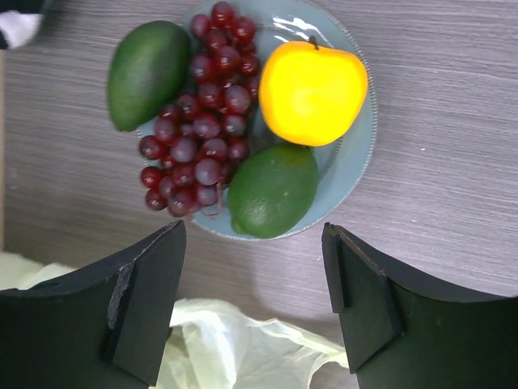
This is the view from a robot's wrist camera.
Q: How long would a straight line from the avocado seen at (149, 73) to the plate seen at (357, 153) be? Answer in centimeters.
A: 18.0 cm or so.
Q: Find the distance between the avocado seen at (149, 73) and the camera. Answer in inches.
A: 9.6 in.
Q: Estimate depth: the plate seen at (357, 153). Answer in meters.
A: Maybe 0.268 m.
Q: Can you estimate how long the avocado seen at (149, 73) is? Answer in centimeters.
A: 8.9 cm, roughly.
